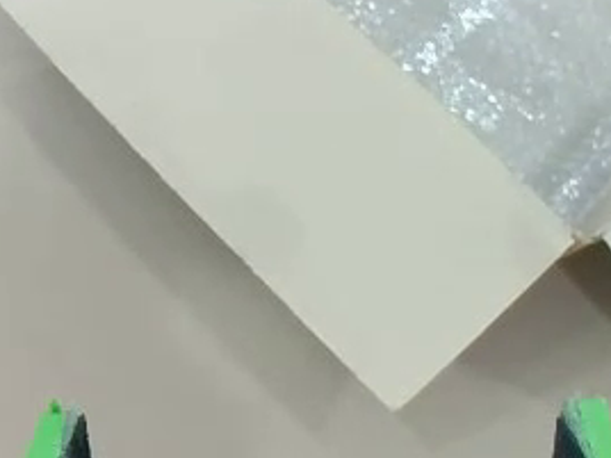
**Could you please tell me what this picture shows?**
It shows an open, pale box flap beside shiny, clear plastic wrapping, with two green-tipped gripper fingers at the bottom edge.

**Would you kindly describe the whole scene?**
A pale, off-white box flap extends diagonally across the view over a plain greyish-beige surface, casting a soft shadow. Shiny, crinkled translucent plastic is visible at the upper right. Bright green tips of a gripper appear at the lower left and lower right.

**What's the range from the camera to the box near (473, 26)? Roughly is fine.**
50 cm

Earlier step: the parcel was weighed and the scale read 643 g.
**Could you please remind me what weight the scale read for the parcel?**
643 g

